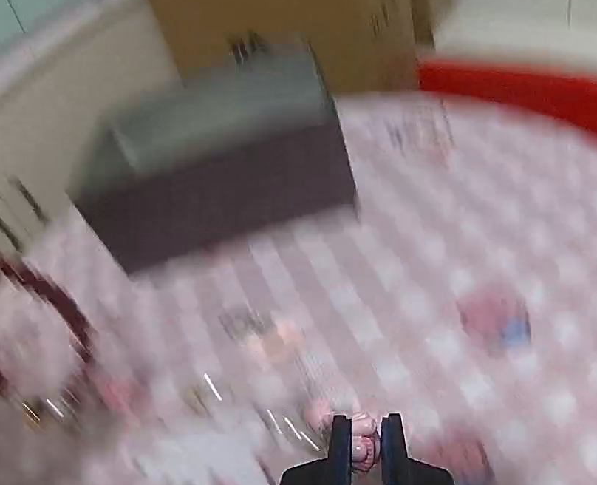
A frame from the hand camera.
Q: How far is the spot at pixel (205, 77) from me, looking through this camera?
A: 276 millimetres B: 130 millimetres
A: A: 276 millimetres
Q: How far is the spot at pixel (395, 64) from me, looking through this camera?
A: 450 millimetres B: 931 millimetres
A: B: 931 millimetres
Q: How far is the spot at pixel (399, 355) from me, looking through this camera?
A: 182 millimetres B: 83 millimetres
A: A: 182 millimetres
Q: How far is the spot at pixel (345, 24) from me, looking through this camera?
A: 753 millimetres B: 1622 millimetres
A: A: 753 millimetres
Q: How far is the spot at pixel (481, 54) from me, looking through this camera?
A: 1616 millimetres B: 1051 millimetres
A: B: 1051 millimetres
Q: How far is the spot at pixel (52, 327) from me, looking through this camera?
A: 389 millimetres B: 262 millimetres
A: B: 262 millimetres
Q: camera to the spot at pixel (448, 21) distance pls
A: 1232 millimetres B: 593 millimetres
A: A: 1232 millimetres
